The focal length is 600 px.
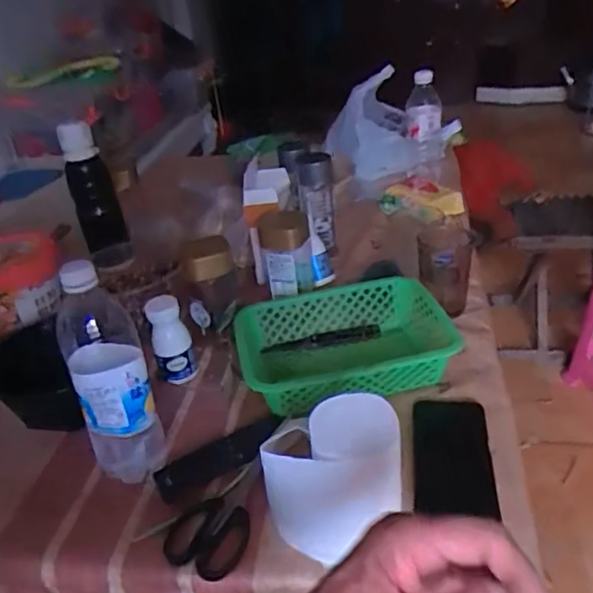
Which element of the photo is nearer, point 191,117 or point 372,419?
point 372,419

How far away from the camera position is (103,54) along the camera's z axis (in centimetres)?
157.5

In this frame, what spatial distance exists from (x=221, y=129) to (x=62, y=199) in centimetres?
98.7

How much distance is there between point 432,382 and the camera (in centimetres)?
68.9

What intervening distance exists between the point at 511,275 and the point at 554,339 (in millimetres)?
274

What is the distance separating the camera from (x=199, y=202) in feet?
3.565

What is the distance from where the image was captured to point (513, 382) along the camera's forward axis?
126.1 centimetres

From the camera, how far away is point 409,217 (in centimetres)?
92.2

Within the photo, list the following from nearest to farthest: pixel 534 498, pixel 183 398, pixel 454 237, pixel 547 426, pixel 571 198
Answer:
1. pixel 183 398
2. pixel 454 237
3. pixel 534 498
4. pixel 547 426
5. pixel 571 198

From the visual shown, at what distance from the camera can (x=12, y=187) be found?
1.201m

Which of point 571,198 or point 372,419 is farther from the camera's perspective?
point 571,198

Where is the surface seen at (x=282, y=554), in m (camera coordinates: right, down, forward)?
(-0.012, 0.222, 0.516)

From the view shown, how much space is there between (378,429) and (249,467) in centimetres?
18.8

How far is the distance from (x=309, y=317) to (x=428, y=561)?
1.693ft

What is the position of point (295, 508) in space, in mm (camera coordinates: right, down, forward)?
(-1, 173, 489)

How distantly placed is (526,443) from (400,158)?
61.7cm

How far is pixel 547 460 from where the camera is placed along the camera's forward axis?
111.2cm

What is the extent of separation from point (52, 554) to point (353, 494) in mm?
310

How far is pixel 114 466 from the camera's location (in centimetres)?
63.7

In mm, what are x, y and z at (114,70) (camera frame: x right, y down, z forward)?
(-471, -587, 1557)

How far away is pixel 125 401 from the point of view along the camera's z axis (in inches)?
22.72

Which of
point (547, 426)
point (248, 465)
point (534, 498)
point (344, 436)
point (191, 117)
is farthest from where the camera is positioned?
point (191, 117)

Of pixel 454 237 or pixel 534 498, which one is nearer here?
pixel 454 237
